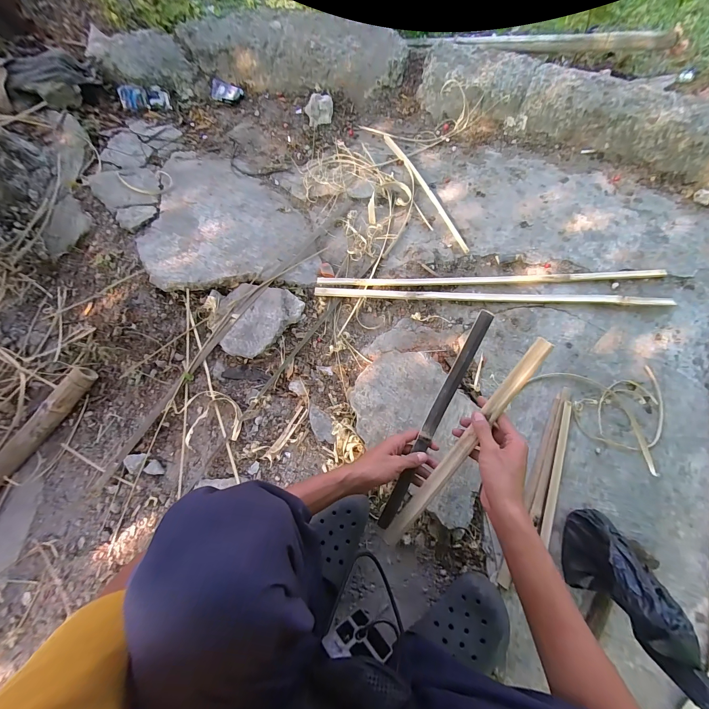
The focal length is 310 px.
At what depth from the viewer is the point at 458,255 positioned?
86.6 cm

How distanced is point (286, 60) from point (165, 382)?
47.13 inches

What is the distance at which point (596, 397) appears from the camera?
691 mm

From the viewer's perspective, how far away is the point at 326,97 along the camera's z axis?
3.460 feet

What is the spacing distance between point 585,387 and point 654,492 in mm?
233

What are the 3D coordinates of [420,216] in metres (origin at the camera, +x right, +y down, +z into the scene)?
(0.199, -0.415, 0.917)

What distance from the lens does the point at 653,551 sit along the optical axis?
1.916 feet

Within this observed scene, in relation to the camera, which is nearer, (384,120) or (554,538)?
(554,538)

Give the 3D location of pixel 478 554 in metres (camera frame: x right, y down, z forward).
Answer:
(0.245, 0.395, 0.600)

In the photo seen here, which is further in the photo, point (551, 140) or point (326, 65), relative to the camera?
point (326, 65)

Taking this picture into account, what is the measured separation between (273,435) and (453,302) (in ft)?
1.86

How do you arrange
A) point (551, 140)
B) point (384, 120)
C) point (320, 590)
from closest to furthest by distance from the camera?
1. point (320, 590)
2. point (551, 140)
3. point (384, 120)

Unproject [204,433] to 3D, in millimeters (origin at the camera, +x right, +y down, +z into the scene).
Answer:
(-356, 186, 726)

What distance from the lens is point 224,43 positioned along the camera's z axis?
1111mm

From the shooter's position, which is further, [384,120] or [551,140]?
[384,120]

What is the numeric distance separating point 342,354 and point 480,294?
0.40 meters

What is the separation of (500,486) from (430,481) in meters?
0.13

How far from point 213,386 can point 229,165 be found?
2.486 ft

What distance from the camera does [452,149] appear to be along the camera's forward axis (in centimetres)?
100.4

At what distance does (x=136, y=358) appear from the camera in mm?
795

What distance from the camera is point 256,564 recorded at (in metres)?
0.21

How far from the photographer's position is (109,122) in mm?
1025

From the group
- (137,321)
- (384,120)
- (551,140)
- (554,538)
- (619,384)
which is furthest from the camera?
(384,120)
